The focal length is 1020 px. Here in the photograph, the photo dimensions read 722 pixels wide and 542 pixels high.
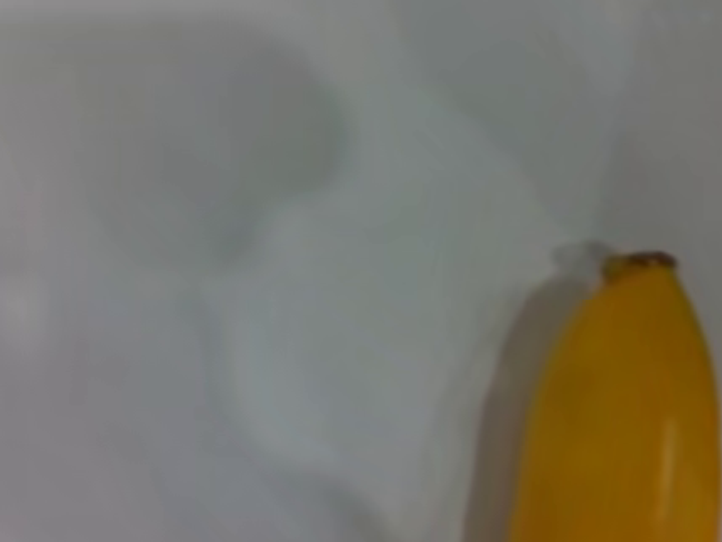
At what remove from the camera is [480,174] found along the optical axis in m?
0.233

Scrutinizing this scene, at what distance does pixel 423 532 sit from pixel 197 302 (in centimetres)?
7.0

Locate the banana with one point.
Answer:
(621, 494)

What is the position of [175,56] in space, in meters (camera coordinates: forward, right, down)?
(0.232, -0.041, -0.048)

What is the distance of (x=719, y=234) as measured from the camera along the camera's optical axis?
235 mm

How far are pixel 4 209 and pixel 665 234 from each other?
14.5 cm

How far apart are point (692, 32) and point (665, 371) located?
3.55 inches

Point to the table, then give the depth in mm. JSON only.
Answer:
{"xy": [127, 376], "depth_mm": 220}

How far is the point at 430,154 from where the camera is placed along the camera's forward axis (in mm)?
232

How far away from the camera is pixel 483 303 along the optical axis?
0.228 meters

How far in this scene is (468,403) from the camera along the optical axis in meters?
0.224

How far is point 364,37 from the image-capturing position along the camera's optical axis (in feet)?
0.774

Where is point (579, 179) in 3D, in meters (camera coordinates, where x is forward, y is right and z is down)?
(0.234, 0.050, -0.021)

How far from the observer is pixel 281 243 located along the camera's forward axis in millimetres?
227

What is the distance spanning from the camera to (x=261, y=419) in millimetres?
221
